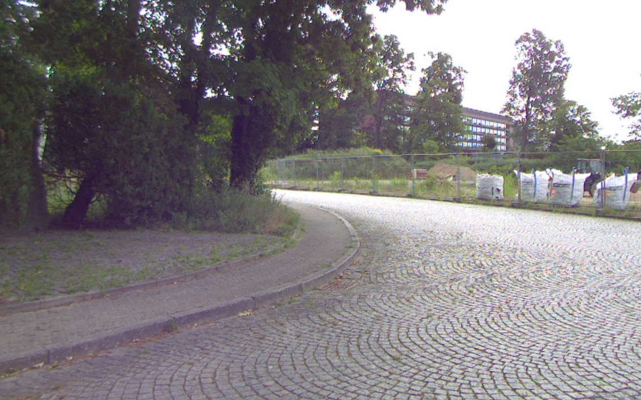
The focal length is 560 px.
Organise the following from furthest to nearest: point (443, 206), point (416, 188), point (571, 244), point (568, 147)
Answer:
point (568, 147) → point (416, 188) → point (443, 206) → point (571, 244)

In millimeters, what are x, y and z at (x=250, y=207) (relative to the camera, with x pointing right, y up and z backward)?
(-1686, -162, -13516)

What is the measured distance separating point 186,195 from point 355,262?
20.3ft

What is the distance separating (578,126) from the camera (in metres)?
78.4

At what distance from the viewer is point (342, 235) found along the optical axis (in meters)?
12.1

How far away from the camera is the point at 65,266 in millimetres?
7543

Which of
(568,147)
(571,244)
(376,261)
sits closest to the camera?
(376,261)

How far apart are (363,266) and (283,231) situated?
128 inches

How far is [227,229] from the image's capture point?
1211 cm

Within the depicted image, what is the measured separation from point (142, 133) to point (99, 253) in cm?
380

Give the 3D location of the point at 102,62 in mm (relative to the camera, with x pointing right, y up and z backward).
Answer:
(-5466, 3321, -13825)

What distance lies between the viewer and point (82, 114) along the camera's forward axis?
11.7 metres

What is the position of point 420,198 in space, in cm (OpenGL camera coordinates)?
(416, 8, -2359)

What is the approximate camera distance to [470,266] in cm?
876

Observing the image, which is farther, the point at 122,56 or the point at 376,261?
the point at 122,56

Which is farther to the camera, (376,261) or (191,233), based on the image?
(191,233)

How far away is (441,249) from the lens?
34.5 feet

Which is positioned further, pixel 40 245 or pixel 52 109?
pixel 52 109

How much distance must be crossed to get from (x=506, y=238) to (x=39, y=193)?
11841mm

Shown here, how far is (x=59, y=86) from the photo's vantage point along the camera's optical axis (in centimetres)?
1097

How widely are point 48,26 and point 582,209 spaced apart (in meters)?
16.7

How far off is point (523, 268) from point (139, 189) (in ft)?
26.3

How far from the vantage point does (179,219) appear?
1288 cm
